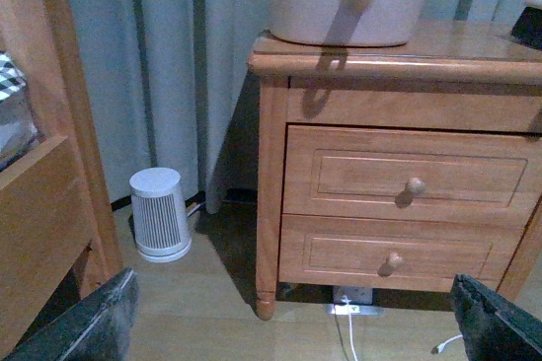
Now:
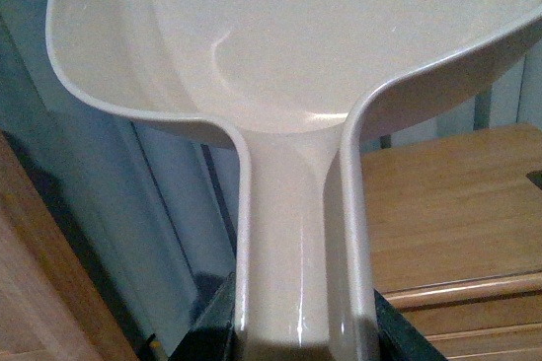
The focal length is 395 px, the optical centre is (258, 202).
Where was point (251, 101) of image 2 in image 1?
out of view
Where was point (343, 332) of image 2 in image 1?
moved
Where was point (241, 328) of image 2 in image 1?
moved
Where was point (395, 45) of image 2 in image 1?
out of view
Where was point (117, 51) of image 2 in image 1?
out of view
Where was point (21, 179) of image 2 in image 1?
out of view
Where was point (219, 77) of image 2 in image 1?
out of view
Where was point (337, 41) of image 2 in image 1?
out of view
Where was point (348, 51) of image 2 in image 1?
out of view
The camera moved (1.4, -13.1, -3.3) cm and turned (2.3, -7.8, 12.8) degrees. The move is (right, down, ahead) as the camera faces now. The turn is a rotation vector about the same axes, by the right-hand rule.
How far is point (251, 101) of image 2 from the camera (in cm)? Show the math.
In image 1: out of view, so can't triangulate
Estimated depth ≈ 18.5 cm
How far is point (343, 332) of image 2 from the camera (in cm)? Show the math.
In image 1: it moved, so can't triangulate
Estimated depth ≈ 7.9 cm
